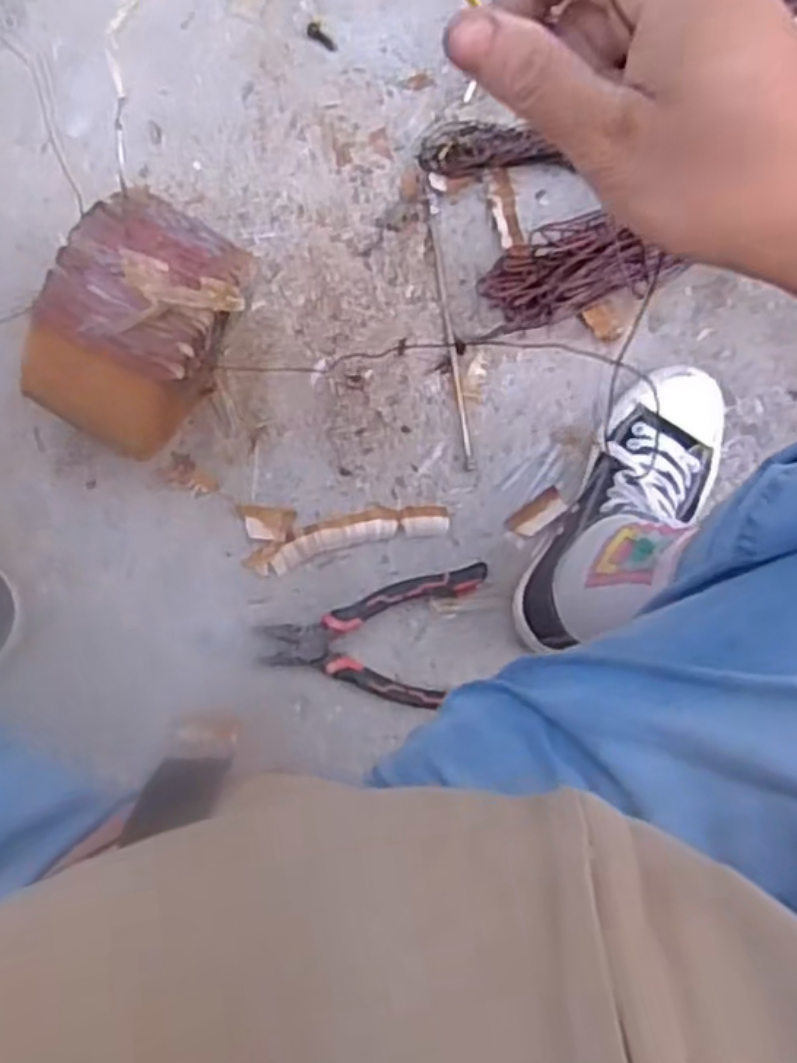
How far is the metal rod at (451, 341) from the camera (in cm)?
74.6
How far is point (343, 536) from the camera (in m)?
0.723
